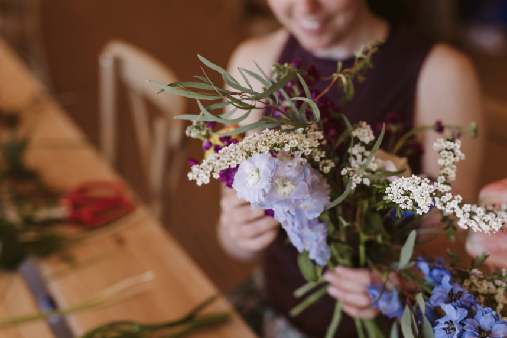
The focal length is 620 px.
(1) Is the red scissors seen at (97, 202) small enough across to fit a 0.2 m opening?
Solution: Yes
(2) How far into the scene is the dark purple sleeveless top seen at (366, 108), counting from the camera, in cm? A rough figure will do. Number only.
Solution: 96
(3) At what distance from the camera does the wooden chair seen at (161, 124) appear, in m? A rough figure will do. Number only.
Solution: 1.20
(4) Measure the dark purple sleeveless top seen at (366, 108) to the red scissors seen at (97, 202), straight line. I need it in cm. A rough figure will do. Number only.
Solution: 48
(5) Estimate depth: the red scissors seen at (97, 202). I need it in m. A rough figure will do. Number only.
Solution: 1.05
